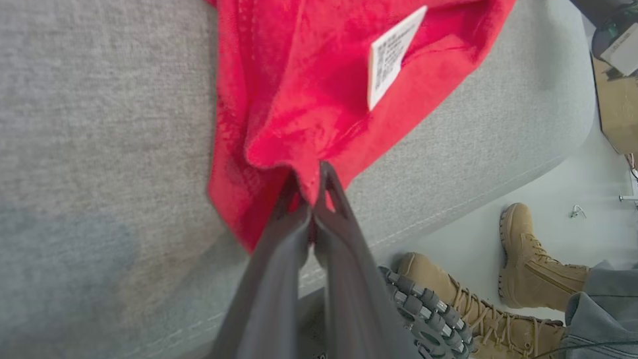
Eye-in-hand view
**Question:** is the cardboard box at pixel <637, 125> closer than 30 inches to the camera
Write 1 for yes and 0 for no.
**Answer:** 0

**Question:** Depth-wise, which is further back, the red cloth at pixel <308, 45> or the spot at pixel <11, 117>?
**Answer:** red cloth at pixel <308, 45>

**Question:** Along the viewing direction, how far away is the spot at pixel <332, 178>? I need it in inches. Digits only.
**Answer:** 3.8

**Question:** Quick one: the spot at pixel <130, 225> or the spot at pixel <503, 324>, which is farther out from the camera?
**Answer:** spot at pixel <503, 324>

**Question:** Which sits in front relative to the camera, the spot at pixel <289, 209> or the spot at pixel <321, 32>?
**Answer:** spot at pixel <289, 209>

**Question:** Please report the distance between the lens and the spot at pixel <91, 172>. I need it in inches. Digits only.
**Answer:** 3.1

